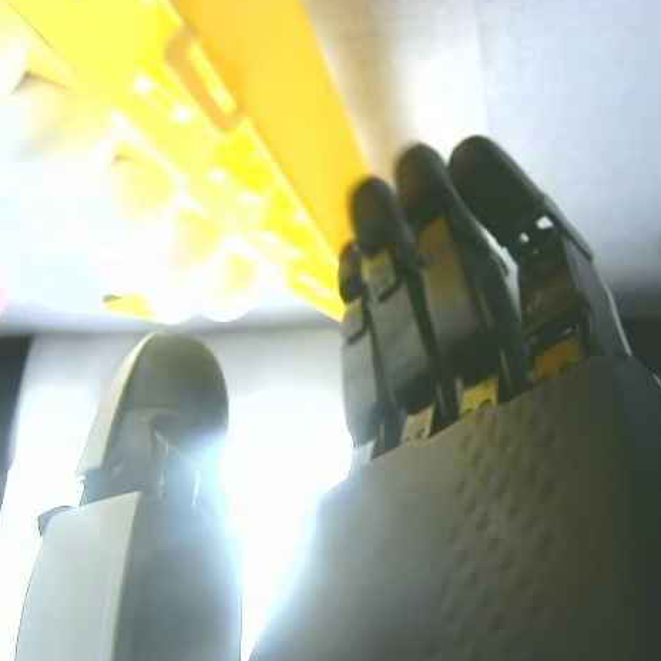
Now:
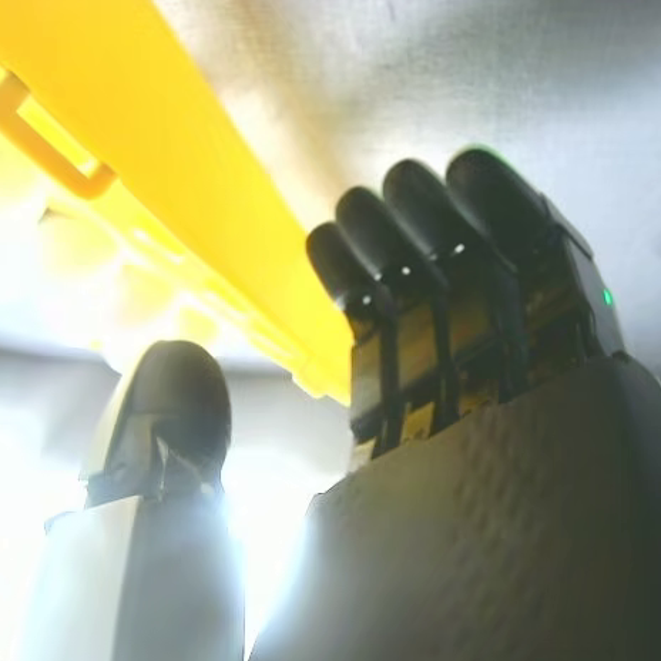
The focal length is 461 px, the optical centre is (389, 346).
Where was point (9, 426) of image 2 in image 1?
[67, 402]
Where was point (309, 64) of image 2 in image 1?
out of view
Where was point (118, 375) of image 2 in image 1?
hidden
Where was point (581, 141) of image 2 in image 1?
out of view
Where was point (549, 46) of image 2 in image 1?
out of view
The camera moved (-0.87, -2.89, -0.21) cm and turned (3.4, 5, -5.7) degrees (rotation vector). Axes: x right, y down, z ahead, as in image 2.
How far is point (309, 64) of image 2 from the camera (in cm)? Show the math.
Match in image 1: out of view, so can't triangulate
Estimated depth ~ 13.5 cm
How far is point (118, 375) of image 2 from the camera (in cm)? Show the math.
Match in image 1: hidden, so can't triangulate
Estimated depth ~ 46.4 cm
